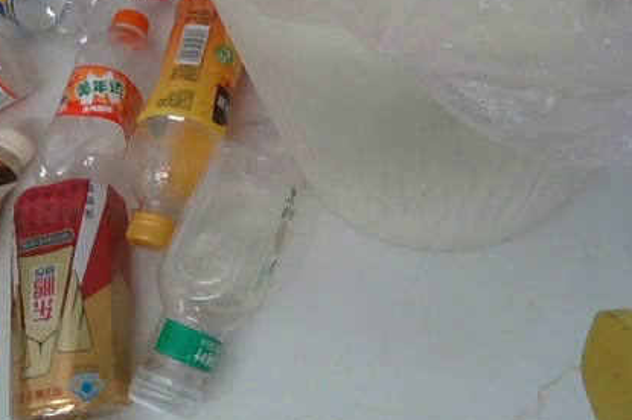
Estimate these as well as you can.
left or right of the jaws: the bin at (433,168)

right

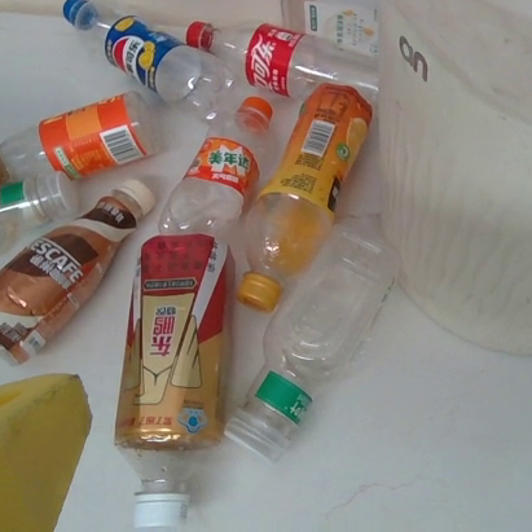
left or right of the jaws: the plastic bottles at (171,351)

left

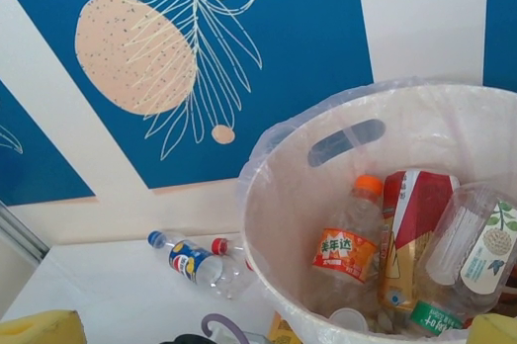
left or right of the jaws: the red-and-white bottle at (411,216)

right

